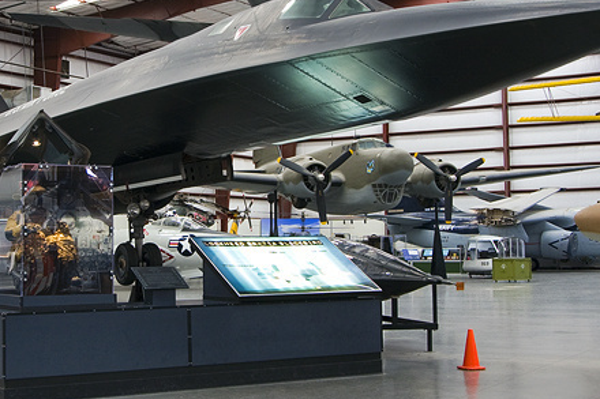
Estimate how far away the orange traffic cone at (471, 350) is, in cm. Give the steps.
Endpoints: (468, 329), (480, 371)
Real span: about 36.8 cm
Apparent span = sqrt((480 - 468)^2 + (371 - 329)^2) = 44 px
Focal length: about 860 px
Depth = focal length * real span / apparent span = 860 * 36.8 / 44 = 719.3 cm
